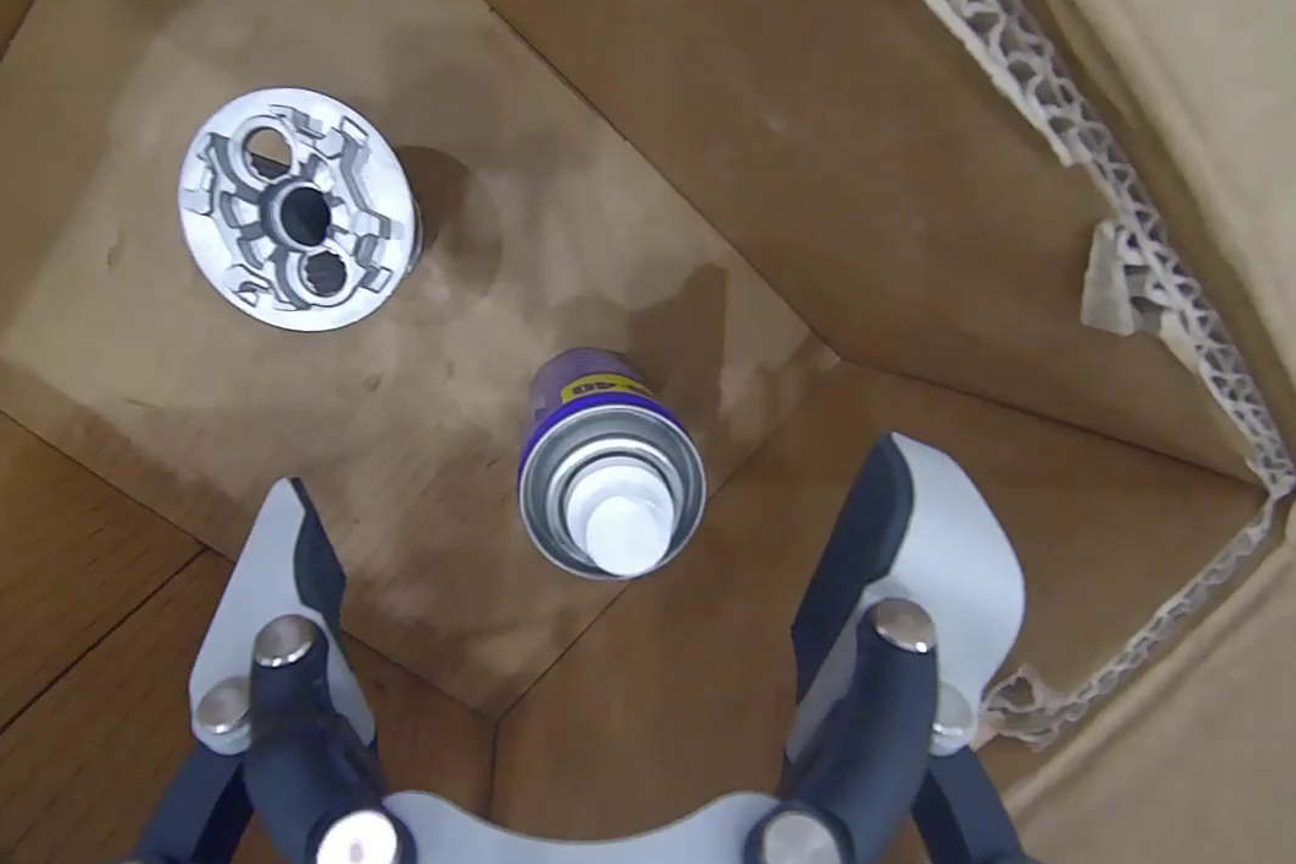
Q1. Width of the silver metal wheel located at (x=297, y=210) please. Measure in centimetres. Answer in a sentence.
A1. The true width of the silver metal wheel located at (x=297, y=210) is 5.9 centimetres.

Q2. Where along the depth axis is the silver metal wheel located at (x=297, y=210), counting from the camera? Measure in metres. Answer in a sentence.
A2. The depth of the silver metal wheel located at (x=297, y=210) is 0.149 metres.

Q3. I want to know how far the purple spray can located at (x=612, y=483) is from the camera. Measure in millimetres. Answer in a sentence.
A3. The depth of the purple spray can located at (x=612, y=483) is 121 millimetres.

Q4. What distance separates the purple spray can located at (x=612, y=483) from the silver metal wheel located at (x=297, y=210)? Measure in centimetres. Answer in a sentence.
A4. distance from the purple spray can located at (x=612, y=483) to the silver metal wheel located at (x=297, y=210) is roughly 11.0 centimetres

